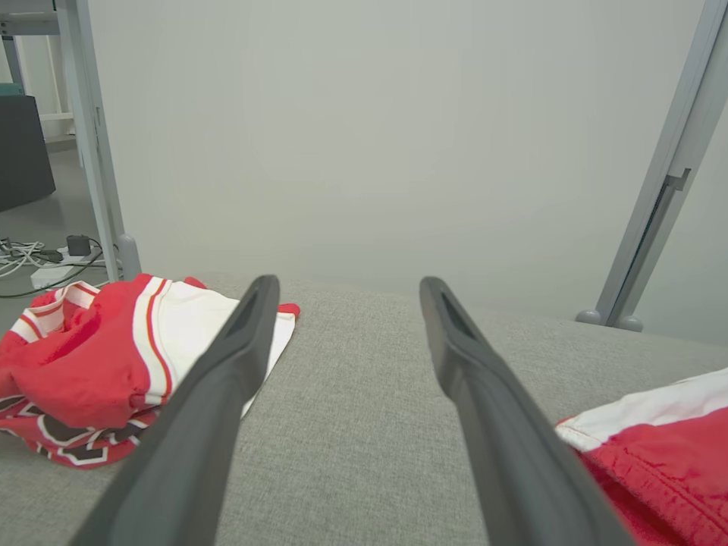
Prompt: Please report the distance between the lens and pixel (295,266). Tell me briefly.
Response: Roughly 75.6 cm from the viewpoint.

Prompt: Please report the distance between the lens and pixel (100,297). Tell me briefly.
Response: Roughly 31.0 cm from the viewpoint.

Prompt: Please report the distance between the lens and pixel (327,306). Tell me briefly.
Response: Roughly 38.7 cm from the viewpoint.

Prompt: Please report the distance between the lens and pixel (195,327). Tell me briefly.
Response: Roughly 27.8 cm from the viewpoint.

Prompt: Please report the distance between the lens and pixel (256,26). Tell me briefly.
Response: Roughly 58.1 cm from the viewpoint.

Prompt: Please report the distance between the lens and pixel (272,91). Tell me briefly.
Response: Roughly 62.0 cm from the viewpoint.

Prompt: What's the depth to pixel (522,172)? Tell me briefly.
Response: That's 59.3 cm.

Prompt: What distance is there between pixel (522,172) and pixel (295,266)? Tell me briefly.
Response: The distance is about 45.3 cm.

